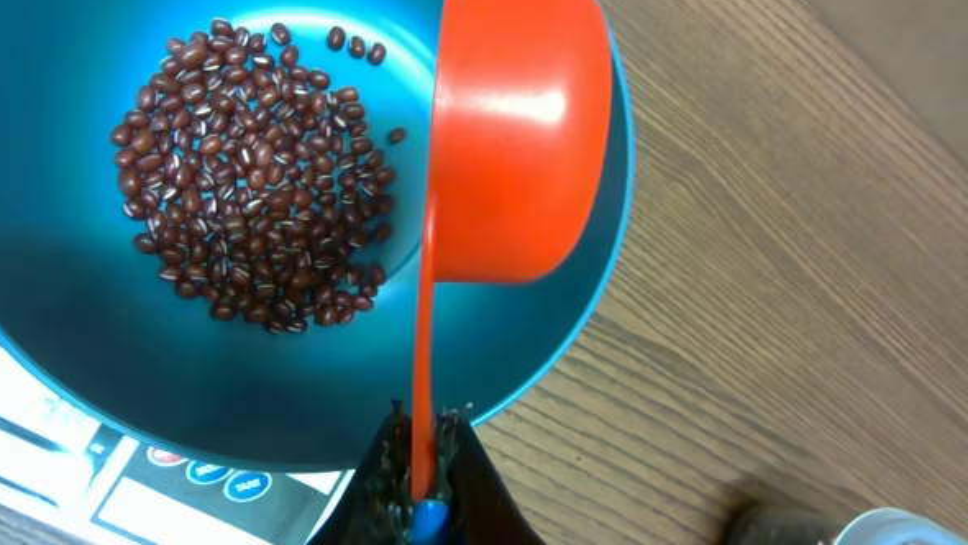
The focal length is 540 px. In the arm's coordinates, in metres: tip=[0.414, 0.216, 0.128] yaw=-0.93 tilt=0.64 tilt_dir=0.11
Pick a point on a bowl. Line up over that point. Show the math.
Bowl: at (51, 27)
Going straight down, the gripper lands at: (365, 392)
Error right in the image ≈ -0.081 m
Error up in the image ≈ 0.092 m
Image right, in the arm's axes = (cos(yaw), sin(yaw)) = (cos(-0.93), sin(-0.93)) = (0.598, -0.802)
Image up, in the arm's axes = (-sin(yaw), cos(yaw)) = (0.802, 0.598)
Move = error right × image right + error up × image up = -0.081 × (0.598, -0.802) + 0.092 × (0.802, 0.598) = (0.025, 0.120) m
Goal = tip + move = (0.414, 0.216) + (0.025, 0.120) = (0.439, 0.336) m
Distance to move = √(0.025² + 0.120²) = 0.123 m
Lined up already (within 0.02 m)? 0.123 ≥ 0.02, so no
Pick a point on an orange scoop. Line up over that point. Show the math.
Orange scoop: at (520, 107)
Going straight down, the gripper lands at: (365, 392)
Error right in the image ≈ 0.008 m
Error up in the image ≈ 0.055 m
Image right, in the arm's axes = (cos(yaw), sin(yaw)) = (cos(-0.93), sin(-0.93)) = (0.598, -0.802)
Image up, in the arm's axes = (-sin(yaw), cos(yaw)) = (0.802, 0.598)
Move = error right × image right + error up × image up = 0.008 × (0.598, -0.802) + 0.055 × (0.802, 0.598) = (0.049, 0.026) m
Goal = tip + move = (0.414, 0.216) + (0.049, 0.026) = (0.463, 0.242) m
Distance to move = √(0.049² + 0.026²) = 0.055 m
Lined up already (within 0.02 m)? 0.055 ≥ 0.02, so no
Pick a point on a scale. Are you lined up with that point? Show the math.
Scale: at (10, 444)
Going straight down, the gripper lands at: (365, 392)
Error right in the image ≈ -0.101 m
Error up in the image ≈ -0.021 m
Image right, in the arm's axes = (cos(yaw), sin(yaw)) = (cos(-0.93), sin(-0.93)) = (0.598, -0.802)
Image up, in the arm's axes = (-sin(yaw), cos(yaw)) = (0.802, 0.598)
Move = error right × image right + error up × image up = -0.101 × (0.598, -0.802) + (-0.021) × (0.802, 0.598) = (-0.077, 0.068) m
Goal = tip + move = (0.414, 0.216) + (-0.077, 0.068) = (0.337, 0.284) m
Distance to move = √((-0.077)² + 0.068²) = 0.103 m
Lined up (within 0.02 m)? 0.103 ≥ 0.02, so no
